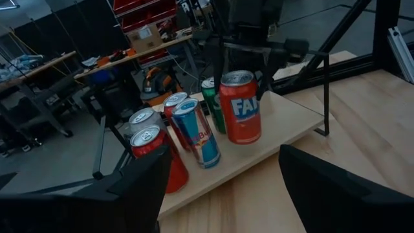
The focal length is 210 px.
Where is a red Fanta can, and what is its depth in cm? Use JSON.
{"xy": [241, 111], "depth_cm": 33.7}
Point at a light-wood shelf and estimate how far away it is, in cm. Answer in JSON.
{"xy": [288, 123], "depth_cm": 45.1}
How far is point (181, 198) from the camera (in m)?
0.375
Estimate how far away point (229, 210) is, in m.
0.378
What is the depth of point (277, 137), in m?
0.428
